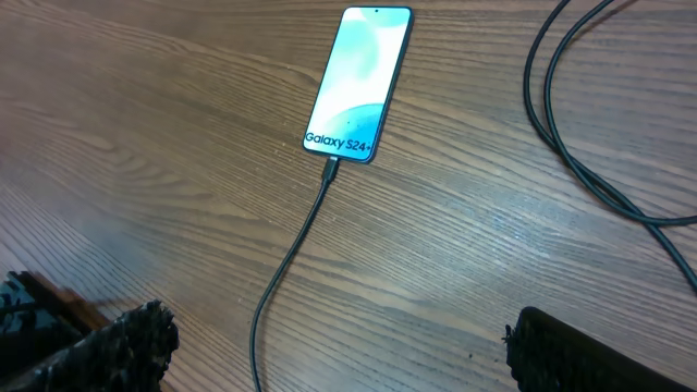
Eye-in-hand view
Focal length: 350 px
Q: in the gripper's frame, how should the end effector translate to align with the phone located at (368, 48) (centimetres)? Reply in plain English. For the TCP to aim directly at the phone, the required in-plane correction is 2.0cm to the right and 5.8cm up.
Along the tool's pointing axis, how far past the tip is the phone (centimetres)? Reply in plain English. The approach-axis offset between the TCP and the phone is 30.1cm.
